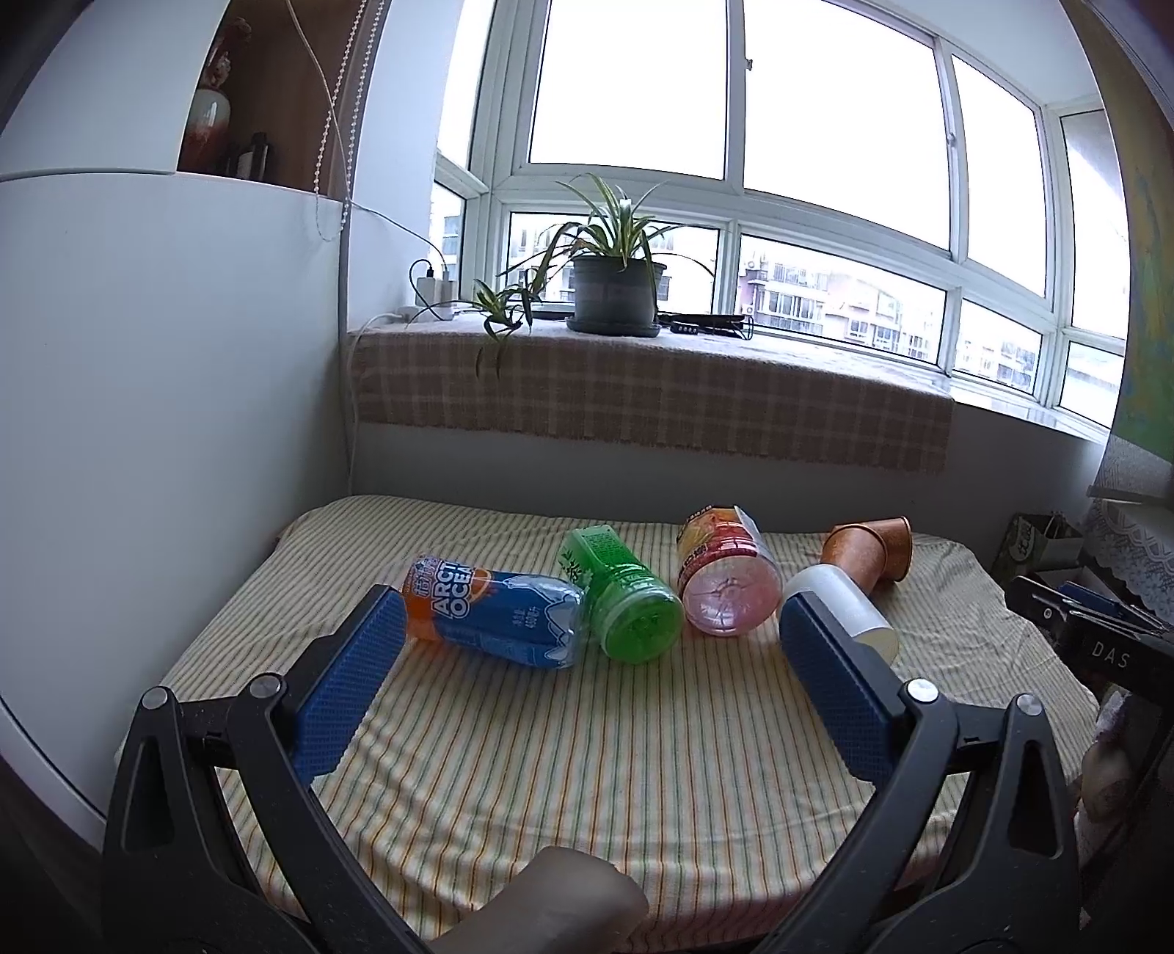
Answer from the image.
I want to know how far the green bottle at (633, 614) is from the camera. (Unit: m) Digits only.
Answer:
0.291
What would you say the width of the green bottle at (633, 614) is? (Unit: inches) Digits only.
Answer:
2.2
